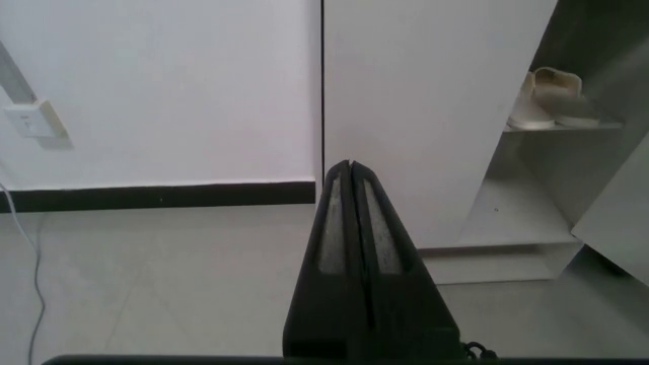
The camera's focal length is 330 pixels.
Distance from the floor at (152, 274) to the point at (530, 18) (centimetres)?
93.2 centimetres
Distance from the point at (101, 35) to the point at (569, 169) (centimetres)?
106.6 centimetres
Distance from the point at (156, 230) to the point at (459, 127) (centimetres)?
84.1 centimetres
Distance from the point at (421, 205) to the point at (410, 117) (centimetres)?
19.5 centimetres
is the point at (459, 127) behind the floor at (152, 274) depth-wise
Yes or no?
No
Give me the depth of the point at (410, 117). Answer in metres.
0.489 metres
